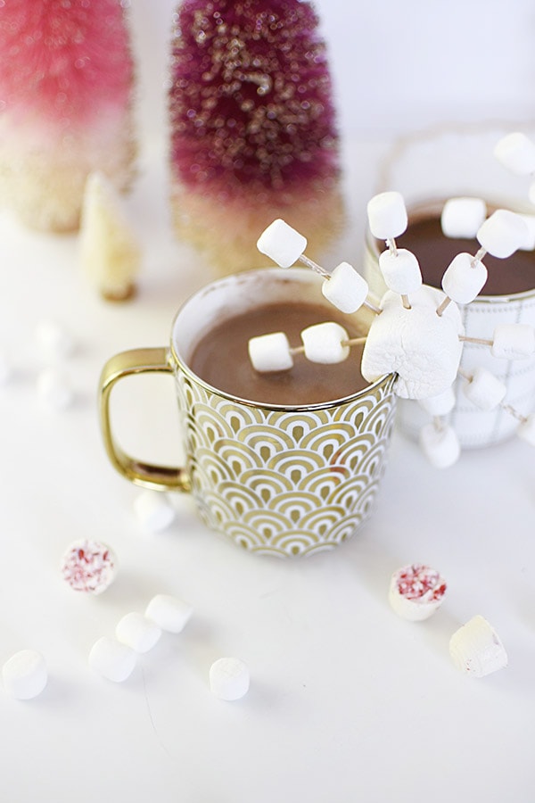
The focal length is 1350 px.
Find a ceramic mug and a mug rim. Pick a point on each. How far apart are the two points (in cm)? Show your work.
Ceramic mug: pixel (260, 442), depth ≈ 51.0 cm
Mug rim: pixel (266, 403), depth ≈ 51.0 cm
Gap across the image ≈ 1.5 cm
Depth gap = 51.0 − 51.0 = 0.0 cm
Straight-line distance = √(gap across the image² + depth gap²) = √(1.5² + 0.0²) = 1.5 cm
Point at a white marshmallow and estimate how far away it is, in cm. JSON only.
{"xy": [415, 344], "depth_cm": 48.3}
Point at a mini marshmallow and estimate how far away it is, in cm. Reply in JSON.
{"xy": [477, 649], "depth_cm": 51.2}
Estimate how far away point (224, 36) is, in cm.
60.3
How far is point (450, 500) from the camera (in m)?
0.58
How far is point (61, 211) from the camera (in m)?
0.71
